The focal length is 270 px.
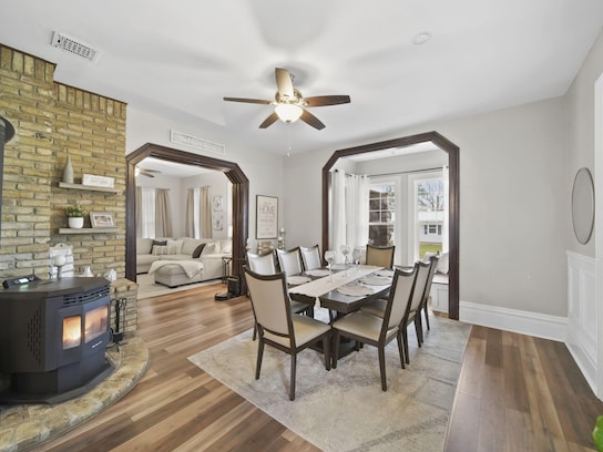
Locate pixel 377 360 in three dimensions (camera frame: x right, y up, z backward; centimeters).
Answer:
(71, -125, -246)

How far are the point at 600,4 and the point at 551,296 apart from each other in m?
2.61

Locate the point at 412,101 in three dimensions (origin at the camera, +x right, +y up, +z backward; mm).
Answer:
(1266, 1408, -2974)

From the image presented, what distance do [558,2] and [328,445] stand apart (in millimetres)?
3057

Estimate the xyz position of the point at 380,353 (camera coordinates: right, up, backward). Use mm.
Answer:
(609, -973, -2019)

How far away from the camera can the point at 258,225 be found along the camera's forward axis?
4.95 metres

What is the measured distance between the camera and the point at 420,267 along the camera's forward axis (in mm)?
2269

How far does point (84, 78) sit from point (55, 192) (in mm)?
1188

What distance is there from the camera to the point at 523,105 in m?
2.97

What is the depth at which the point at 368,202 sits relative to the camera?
5668 mm

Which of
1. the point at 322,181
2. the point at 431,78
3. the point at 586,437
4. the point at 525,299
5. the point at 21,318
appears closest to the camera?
the point at 586,437

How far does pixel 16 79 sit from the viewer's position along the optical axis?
2299mm

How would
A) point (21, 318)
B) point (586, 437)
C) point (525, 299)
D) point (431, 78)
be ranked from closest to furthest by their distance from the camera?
point (586, 437)
point (21, 318)
point (431, 78)
point (525, 299)

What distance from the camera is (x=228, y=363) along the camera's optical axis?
244cm

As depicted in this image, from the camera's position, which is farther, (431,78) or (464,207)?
(464,207)

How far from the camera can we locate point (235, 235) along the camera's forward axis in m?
4.79

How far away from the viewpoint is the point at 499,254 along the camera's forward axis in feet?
10.3

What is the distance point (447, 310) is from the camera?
3.63 metres

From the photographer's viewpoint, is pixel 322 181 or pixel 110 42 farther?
pixel 322 181

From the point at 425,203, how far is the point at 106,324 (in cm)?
496

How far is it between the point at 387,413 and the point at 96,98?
413 cm

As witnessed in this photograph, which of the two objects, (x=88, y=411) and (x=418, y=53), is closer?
(x=88, y=411)

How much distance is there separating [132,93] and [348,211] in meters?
3.86
